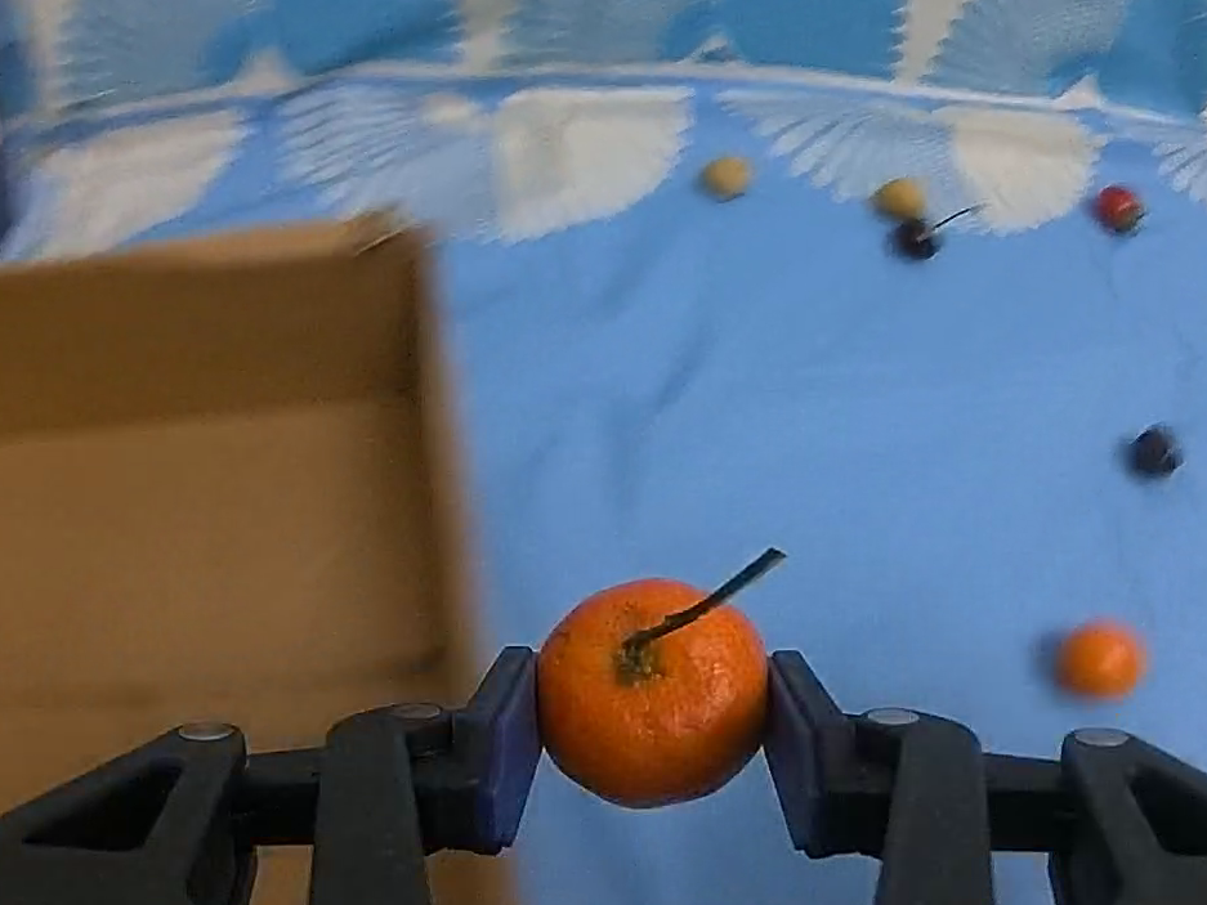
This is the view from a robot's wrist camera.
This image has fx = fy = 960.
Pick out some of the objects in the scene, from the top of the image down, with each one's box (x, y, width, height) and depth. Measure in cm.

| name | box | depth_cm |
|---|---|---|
| yellow fruit | [699, 156, 53, 45] | 55.2 |
| yellow fruit | [872, 178, 55, 43] | 54.8 |
| red fruit | [1094, 185, 51, 51] | 56.8 |
| dark round fruit | [890, 219, 50, 41] | 53.8 |
| dark round fruit | [1128, 426, 55, 52] | 46.0 |

